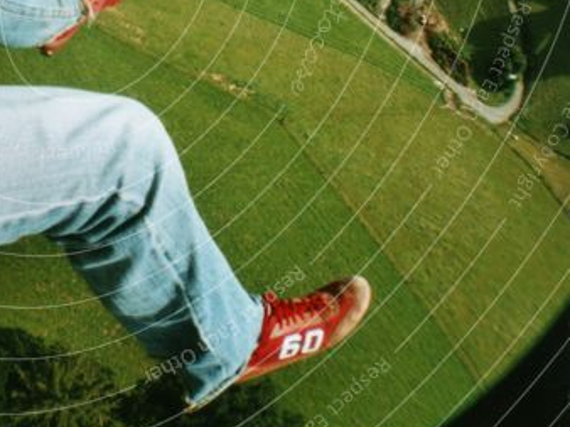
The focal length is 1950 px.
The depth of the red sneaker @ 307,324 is 341 centimetres.
